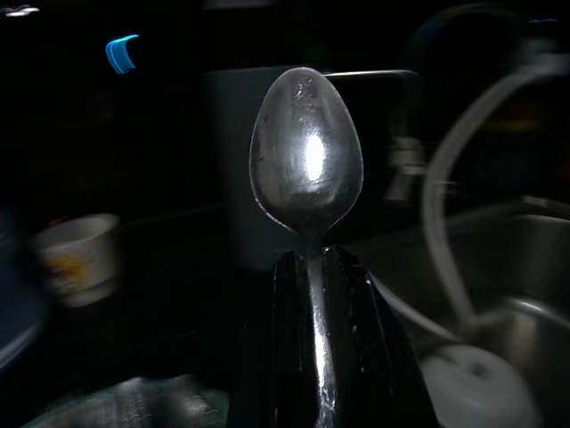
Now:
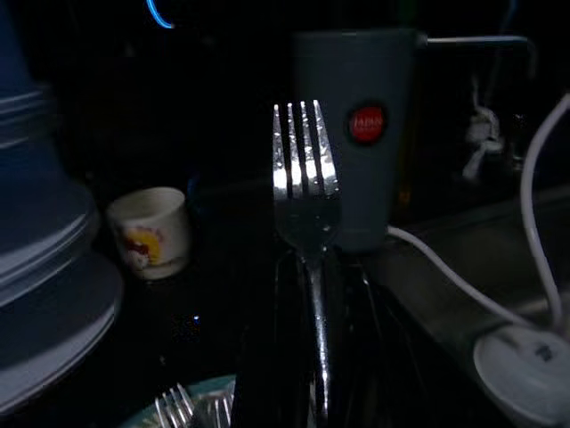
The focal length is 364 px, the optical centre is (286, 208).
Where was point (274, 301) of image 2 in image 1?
on the gripper
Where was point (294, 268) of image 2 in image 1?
on the gripper
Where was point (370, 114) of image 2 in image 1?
hidden
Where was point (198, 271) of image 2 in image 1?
[129, 293]
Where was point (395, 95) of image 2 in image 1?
hidden
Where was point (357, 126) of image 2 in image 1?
hidden
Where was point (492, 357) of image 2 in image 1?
hidden
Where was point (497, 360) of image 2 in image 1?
hidden
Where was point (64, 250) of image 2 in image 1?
out of view
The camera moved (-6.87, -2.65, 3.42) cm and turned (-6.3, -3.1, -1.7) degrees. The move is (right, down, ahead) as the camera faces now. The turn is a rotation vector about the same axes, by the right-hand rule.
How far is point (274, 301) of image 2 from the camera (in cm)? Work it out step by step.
In image 1: it moves with the camera, so can't triangulate
Depth ~ 7.8 cm
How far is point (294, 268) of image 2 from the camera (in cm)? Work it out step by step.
In image 1: it moves with the camera, so can't triangulate
Depth ~ 8.8 cm
